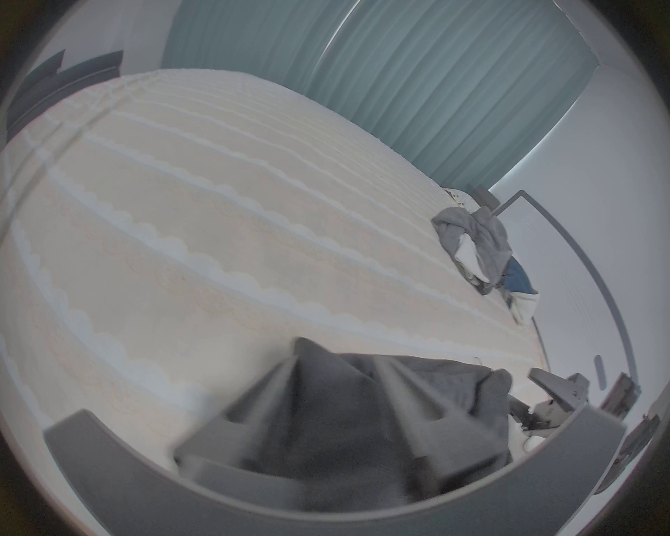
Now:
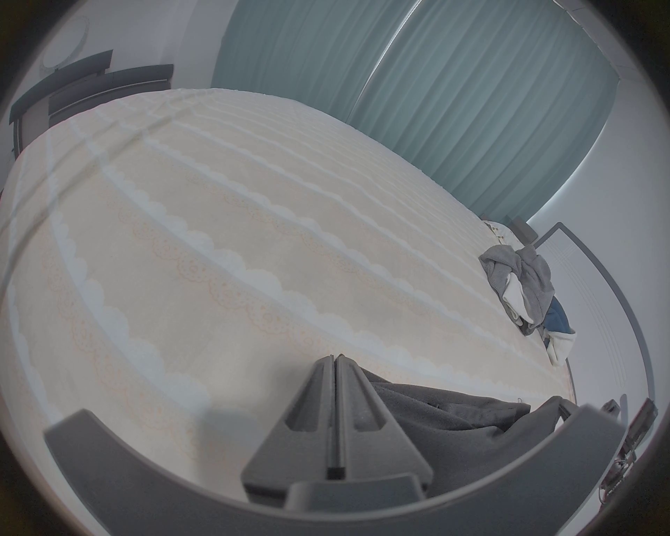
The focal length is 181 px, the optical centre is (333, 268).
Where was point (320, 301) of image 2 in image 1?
[226, 261]
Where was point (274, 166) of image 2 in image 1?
[201, 140]
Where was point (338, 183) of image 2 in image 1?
[269, 150]
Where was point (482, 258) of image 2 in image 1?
[434, 220]
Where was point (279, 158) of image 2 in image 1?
[209, 131]
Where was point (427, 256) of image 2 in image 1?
[364, 216]
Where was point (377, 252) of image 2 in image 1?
[300, 212]
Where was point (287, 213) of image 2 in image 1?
[204, 183]
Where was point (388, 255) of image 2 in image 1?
[314, 215]
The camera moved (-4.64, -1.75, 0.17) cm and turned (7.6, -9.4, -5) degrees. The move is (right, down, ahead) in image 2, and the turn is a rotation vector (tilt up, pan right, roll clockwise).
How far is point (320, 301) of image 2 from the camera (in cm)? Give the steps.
Match in image 1: (226, 261)
Lens distortion: too large to triangulate
Estimated depth ≈ 12.5 cm
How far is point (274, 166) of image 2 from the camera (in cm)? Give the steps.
Match in image 1: (201, 140)
Lens distortion: too large to triangulate
Estimated depth ≈ 21.3 cm
